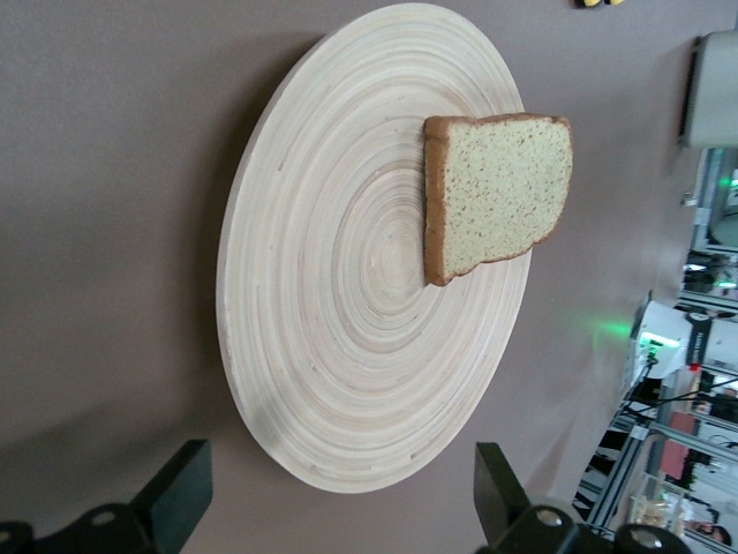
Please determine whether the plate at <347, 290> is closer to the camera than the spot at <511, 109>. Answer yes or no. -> yes
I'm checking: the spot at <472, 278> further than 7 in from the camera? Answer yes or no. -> yes
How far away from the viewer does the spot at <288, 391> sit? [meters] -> 0.231 m
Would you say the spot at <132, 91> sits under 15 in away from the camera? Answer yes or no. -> yes
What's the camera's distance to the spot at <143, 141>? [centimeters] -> 17.5 cm
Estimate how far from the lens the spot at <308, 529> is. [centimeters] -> 29.2 cm
